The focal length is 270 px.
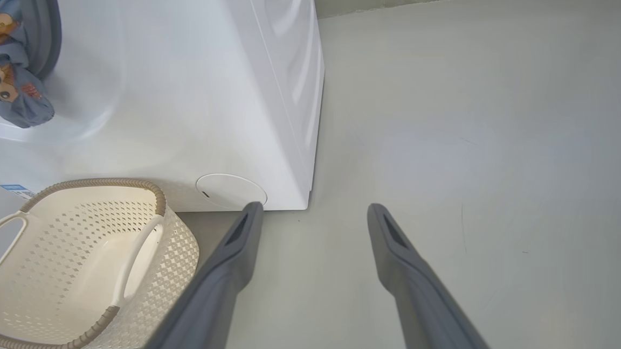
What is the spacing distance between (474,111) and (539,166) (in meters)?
0.150

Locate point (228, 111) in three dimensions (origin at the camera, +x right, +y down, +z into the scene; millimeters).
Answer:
(-82, -64, 260)

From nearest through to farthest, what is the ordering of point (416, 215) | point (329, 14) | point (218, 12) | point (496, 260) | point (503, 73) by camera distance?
point (218, 12)
point (496, 260)
point (416, 215)
point (503, 73)
point (329, 14)

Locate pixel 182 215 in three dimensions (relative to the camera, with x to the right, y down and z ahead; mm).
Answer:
(-239, 76, 490)

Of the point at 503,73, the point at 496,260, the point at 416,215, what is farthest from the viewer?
the point at 503,73

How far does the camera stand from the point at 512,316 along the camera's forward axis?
1.014ft

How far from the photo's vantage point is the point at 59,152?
344mm

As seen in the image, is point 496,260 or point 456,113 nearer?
point 496,260

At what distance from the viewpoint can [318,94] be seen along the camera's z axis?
55.2 cm

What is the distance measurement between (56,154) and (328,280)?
1.392ft

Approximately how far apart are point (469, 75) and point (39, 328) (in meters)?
0.897

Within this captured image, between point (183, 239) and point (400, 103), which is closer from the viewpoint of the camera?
point (183, 239)

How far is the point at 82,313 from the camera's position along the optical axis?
16.69 inches

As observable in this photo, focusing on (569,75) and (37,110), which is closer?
(37,110)

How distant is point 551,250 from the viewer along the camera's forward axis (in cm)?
34.0

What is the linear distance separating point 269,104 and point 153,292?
0.268m

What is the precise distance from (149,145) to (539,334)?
509 millimetres

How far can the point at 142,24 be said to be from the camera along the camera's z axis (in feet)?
0.631

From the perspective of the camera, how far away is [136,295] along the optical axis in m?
0.288

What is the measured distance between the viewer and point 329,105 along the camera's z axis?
59.1cm

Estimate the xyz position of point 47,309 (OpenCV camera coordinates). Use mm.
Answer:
(-431, 223, 407)

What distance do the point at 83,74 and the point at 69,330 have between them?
1.341 ft

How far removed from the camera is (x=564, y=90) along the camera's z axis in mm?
486
